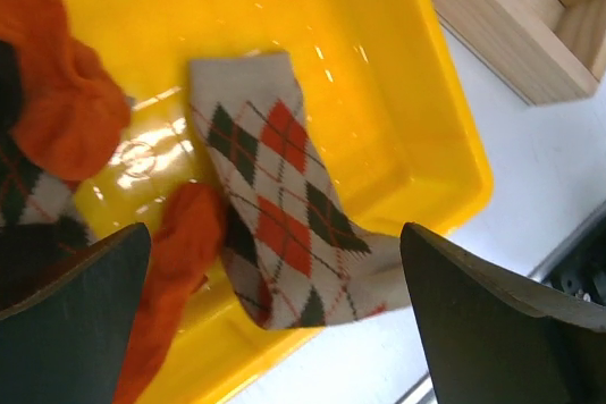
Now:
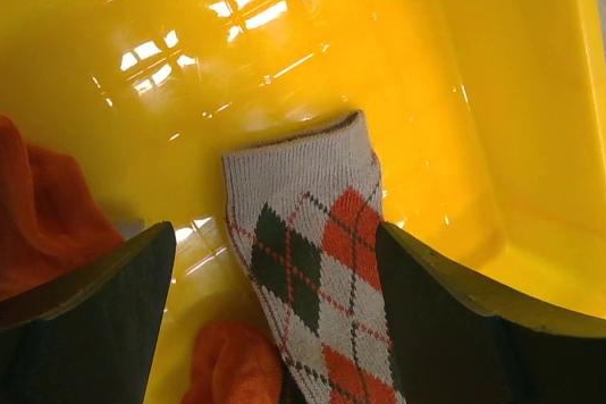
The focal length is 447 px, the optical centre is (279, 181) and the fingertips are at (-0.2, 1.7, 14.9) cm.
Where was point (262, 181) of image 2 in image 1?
[216, 82]
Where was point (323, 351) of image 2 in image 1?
[257, 197]
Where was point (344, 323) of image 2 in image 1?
[273, 186]
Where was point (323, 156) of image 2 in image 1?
[260, 72]
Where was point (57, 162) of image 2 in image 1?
[82, 45]
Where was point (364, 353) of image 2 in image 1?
[288, 205]
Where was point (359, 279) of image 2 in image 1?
[286, 163]
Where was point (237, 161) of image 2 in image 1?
[199, 65]
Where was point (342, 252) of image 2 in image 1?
[275, 145]
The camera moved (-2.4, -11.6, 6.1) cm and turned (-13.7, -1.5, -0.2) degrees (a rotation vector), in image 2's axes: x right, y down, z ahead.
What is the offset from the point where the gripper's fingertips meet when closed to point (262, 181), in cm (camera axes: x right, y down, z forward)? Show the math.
Same point in image 1: (216, 82)
Lens distortion: small
Without the rotation = (216, 82) rotated by (13.7, 1.5, 0.2) degrees = (224, -38)
Shift in y = -38 - 181 = -219 px
Pixels from centre = -38 - 181 = -219 px
Depth = (focal length * move down - pixels from centre * move ahead) / shift = (447 * (-11.6) - (-219) * 6.1) / (-219) = (-5185.2 - (-1335.9)) / (-219) = -3849.3 / (-219) = 17.6 cm
Right of the camera = (x - centre x) * depth / focal length = (262 - 279) * 17.6 / 447 = -0.7 cm
Down from the camera = (y - centre y) * depth / focal length = (181 - 181) * 17.6 / 447 = 0.0 cm
Offset = (right, down, depth) - fingertips = (-0.7, 0.0, 17.6) - (-0.2, 1.7, 14.9) = (-0.5, -1.7, 2.7) cm
Between the fingers? no
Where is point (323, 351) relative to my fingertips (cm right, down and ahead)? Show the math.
Same point in image 1: (257, 197)
Lens distortion: small
Without the rotation = (257, 197) rotated by (13.7, 1.5, 0.2) degrees = (269, 89)
Shift in y = 89 - 351 = -262 px
Pixels from centre = 89 - 181 = -92 px
Depth = (focal length * move down - pixels from centre * move ahead) / shift = (447 * (-11.6) - (-92) * 6.1) / (-262) = (-5185.2 - (-561.2)) / (-262) = -4624 / (-262) = 17.6 cm
Right of the camera = (x - centre x) * depth / focal length = (323 - 279) * 17.6 / 447 = 1.7 cm
Down from the camera = (y - centre y) * depth / focal length = (351 - 181) * 17.6 / 447 = 6.7 cm
Offset = (right, down, depth) - fingertips = (1.7, 6.7, 17.6) - (-0.2, 1.7, 14.9) = (1.9, 5.0, 2.7) cm
Between the fingers? no
